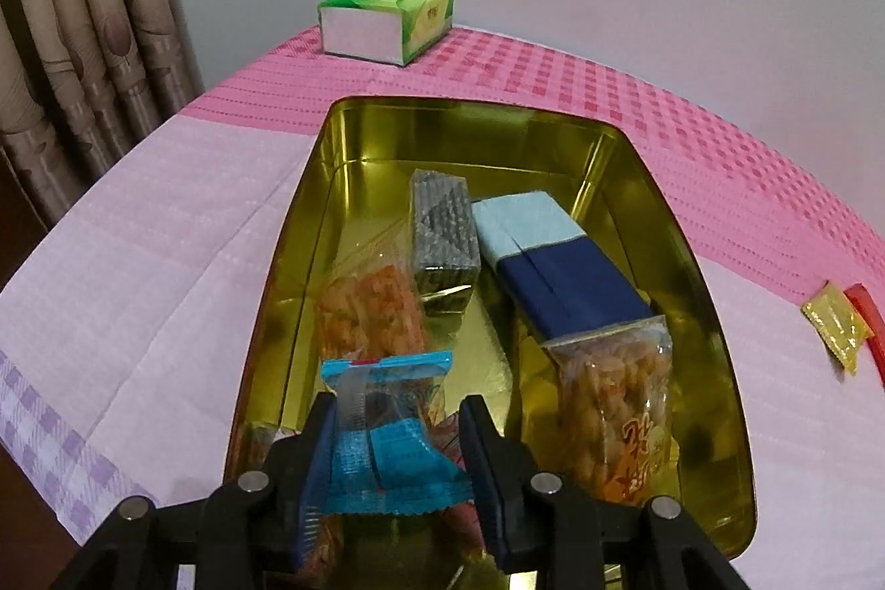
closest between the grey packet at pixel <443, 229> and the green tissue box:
grey packet
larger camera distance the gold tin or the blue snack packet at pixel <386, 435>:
gold tin
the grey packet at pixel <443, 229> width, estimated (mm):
28
